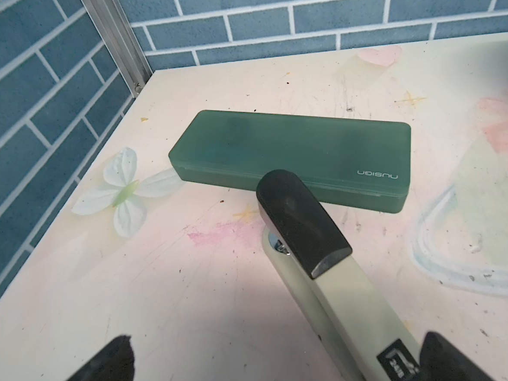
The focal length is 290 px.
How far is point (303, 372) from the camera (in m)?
0.158
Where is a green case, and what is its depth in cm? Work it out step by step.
Position in the image: (346, 156)
Edge pixels: (169, 152), (410, 168)
Size in the image = √((410 − 169)² + (168 − 152)²) = 242 px
Physical size ≈ 20.0 cm
Depth = focal length × physical size / size in the image = 290 × 20.0 / 242 = 24.0 cm
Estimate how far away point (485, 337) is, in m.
0.156
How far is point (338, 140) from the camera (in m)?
0.237
